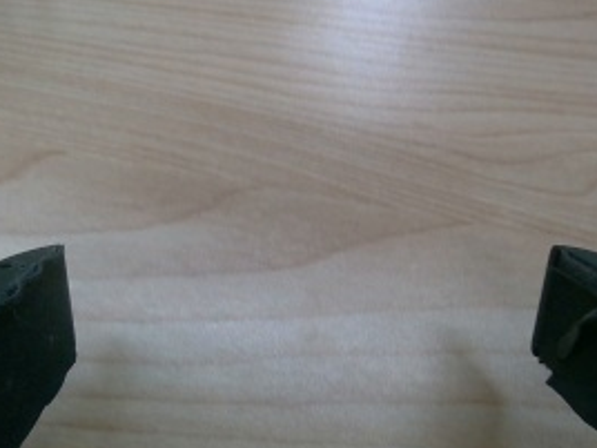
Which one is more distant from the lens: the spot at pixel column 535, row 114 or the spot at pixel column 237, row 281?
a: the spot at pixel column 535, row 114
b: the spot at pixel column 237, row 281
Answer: a
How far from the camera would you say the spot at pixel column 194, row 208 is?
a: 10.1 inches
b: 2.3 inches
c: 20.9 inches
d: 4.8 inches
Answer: d
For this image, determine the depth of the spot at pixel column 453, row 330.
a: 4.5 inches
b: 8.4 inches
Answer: a
